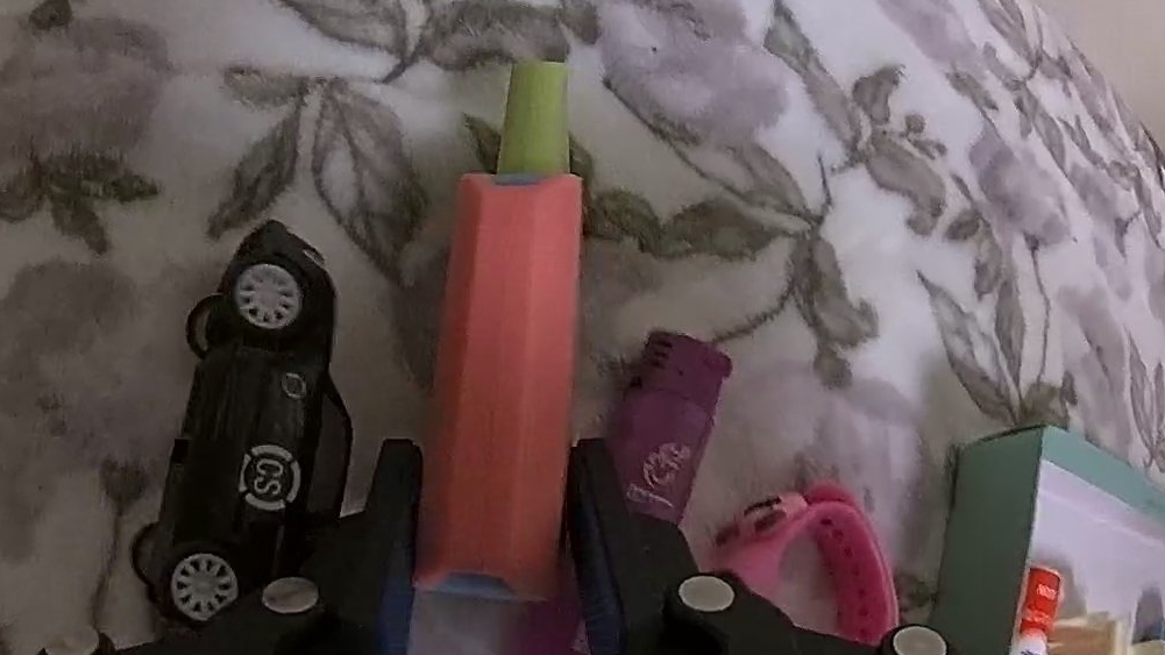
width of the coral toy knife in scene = 2.1 cm
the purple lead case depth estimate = 13.9 cm
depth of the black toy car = 10.0 cm
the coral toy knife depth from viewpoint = 10.5 cm
